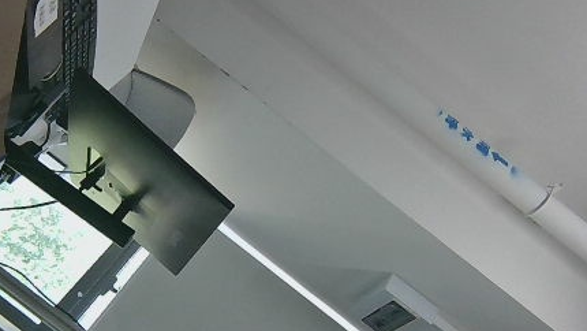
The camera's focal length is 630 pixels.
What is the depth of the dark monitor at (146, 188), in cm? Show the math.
Actual size ≈ 31.3 cm
Endpoints: (68, 118), (204, 240)
Apparent size = √((204 - 68)² + (240 - 118)²) = 183 px
Depth = focal length · actual size / apparent size = 630 · 31.3 / 183 = 107.8 cm
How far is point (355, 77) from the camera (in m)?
2.456
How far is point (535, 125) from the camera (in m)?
2.604
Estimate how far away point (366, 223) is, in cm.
247.1
